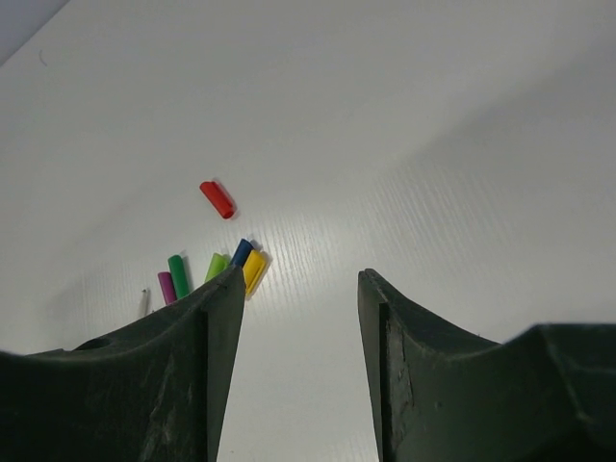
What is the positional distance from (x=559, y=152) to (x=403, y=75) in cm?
11.8

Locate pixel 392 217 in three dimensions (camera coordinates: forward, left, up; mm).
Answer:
(267, -54, 8)

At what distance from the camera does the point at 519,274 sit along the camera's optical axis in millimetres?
226

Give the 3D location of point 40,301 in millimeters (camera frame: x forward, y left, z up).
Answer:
(436, 320, -86)

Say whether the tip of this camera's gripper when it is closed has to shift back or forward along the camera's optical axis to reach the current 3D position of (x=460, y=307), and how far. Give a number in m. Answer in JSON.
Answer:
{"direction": "forward", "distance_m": 0.088}

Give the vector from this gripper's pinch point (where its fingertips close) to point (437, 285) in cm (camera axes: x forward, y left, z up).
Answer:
(9.7, -8.3, -2.0)

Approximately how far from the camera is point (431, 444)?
2.42 inches

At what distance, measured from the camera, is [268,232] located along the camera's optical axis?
31.1cm

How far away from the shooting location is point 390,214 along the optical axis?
26.8 cm

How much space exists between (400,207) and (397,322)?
187 millimetres

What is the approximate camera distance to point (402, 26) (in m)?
0.285

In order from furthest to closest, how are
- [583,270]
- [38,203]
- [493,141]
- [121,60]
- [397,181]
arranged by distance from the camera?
[38,203] > [121,60] > [397,181] > [493,141] > [583,270]

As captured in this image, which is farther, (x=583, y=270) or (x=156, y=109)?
(x=156, y=109)

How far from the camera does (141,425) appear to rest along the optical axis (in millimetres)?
65

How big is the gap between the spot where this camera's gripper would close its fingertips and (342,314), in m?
0.132

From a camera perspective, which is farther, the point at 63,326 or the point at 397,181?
the point at 63,326

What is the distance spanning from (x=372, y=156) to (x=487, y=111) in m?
0.082

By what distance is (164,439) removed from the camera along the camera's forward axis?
0.242 ft

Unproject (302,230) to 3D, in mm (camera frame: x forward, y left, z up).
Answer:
(297, 10, -2)

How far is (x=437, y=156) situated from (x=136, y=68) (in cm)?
35.6

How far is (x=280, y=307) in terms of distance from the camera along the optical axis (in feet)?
0.967

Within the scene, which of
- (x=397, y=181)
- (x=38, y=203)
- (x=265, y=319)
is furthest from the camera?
(x=38, y=203)

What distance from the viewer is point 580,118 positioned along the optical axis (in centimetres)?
22.4

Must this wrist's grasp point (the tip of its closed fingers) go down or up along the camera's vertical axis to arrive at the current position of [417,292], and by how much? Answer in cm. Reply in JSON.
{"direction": "down", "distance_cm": 2.6}

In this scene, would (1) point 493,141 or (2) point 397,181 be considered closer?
(1) point 493,141

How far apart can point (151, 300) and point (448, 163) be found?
0.288 m

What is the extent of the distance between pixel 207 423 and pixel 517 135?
23.7 centimetres
